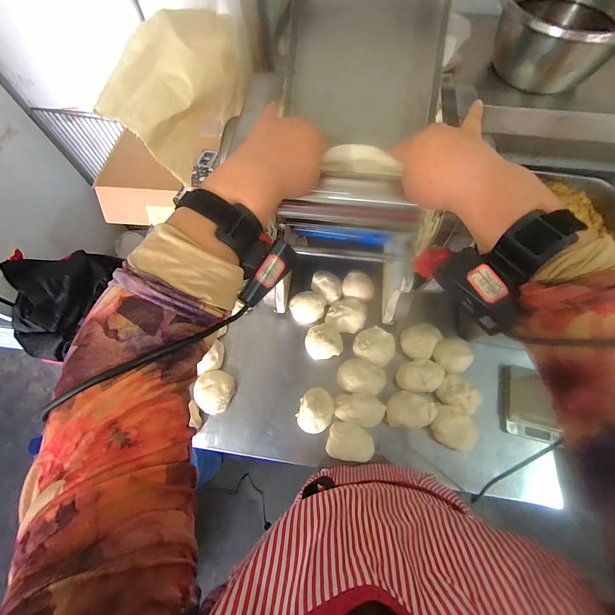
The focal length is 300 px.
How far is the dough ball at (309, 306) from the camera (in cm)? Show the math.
Edge pixels: (288, 305), (326, 305)
Actual size ~ 7.9 cm
Apparent size = 326 - 288 = 38 px
Distance from the camera = focal length * actual size / apparent size = 300 * 7.9 / 38 = 62.4 cm
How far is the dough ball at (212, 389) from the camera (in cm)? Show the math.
Edge pixels: (214, 370), (214, 415)
Actual size ~ 8.5 cm
Apparent size = 415 - 370 = 45 px
Distance from the camera = focal length * actual size / apparent size = 300 * 8.5 / 45 = 56.7 cm
